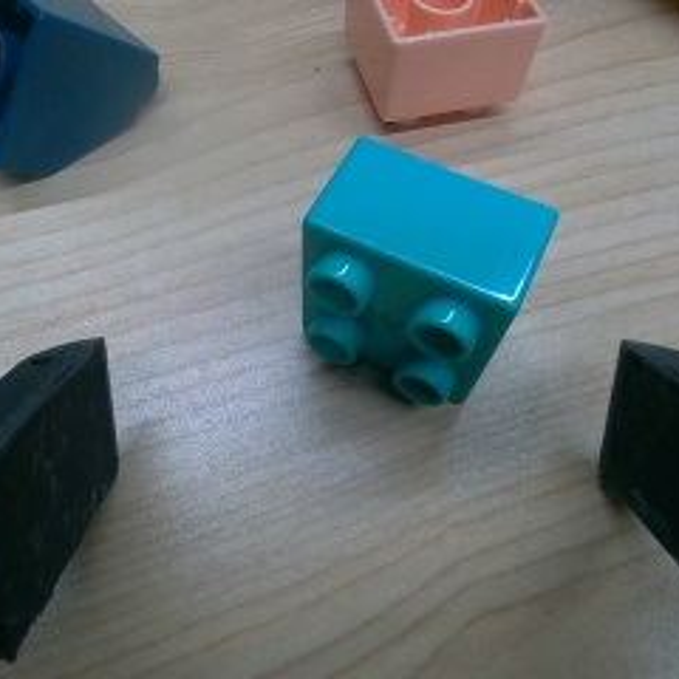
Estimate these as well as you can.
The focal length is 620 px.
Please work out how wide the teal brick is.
3.1 cm

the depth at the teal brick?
8.5 cm

